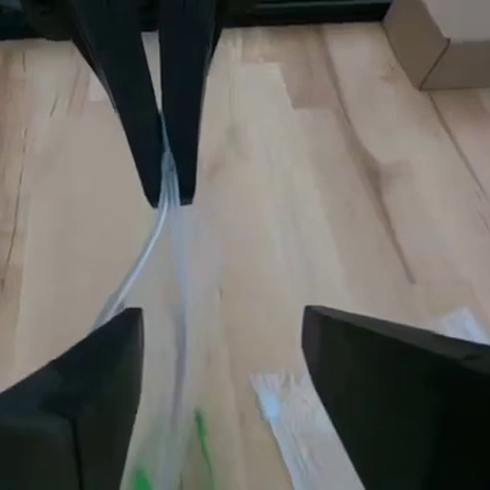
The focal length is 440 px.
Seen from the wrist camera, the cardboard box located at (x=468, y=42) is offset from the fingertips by 22.7 centimetres right.
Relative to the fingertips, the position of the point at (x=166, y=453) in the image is lower.
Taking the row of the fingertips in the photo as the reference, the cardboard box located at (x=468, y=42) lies above it.
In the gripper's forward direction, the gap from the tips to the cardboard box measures 30.4 centimetres.
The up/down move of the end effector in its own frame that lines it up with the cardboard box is 8.8 centimetres up.
